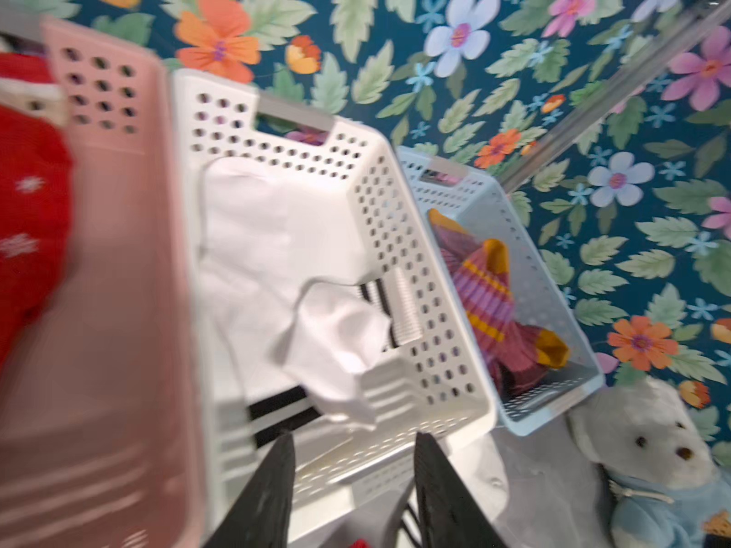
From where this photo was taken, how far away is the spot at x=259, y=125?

Approx. 0.293 metres.

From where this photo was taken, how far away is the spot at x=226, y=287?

Approx. 0.250 metres.

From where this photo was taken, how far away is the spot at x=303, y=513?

Approx. 0.144 metres.

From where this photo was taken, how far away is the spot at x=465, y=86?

Approx. 0.436 metres.

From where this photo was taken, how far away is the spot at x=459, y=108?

Approx. 0.469 metres.

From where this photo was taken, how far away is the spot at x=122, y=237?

Approx. 0.230 metres.

